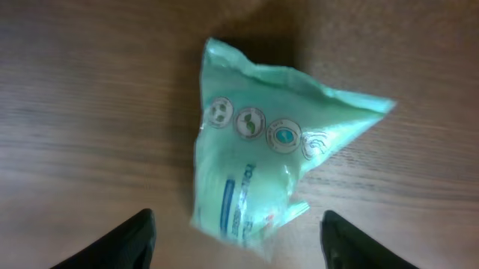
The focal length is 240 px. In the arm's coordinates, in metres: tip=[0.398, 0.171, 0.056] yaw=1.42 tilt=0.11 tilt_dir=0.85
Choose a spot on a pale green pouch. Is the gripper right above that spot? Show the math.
Pale green pouch: at (281, 120)
Going straight down, the gripper lands at: (235, 208)
Gap right in the image ≈ 0.020 m
Gap up in the image ≈ 0.032 m
Image right, in the arm's axes = (cos(yaw), sin(yaw)) = (cos(1.42), sin(1.42)) = (0.150, 0.989)
Image up, in the arm's axes = (-sin(yaw), cos(yaw)) = (-0.989, 0.150)
Move = gap right * image right + gap up * image up = 0.020 * (0.150, 0.989) + 0.032 * (-0.989, 0.150) = (-0.029, 0.025) m
Goal = tip + move = (0.398, 0.171) + (-0.029, 0.025) = (0.369, 0.196) m
Distance to move = sqrt((-0.029)^2 + 0.025^2) = 0.038 m
Lined up (within 0.02 m)? 0.038 >= 0.02, so no
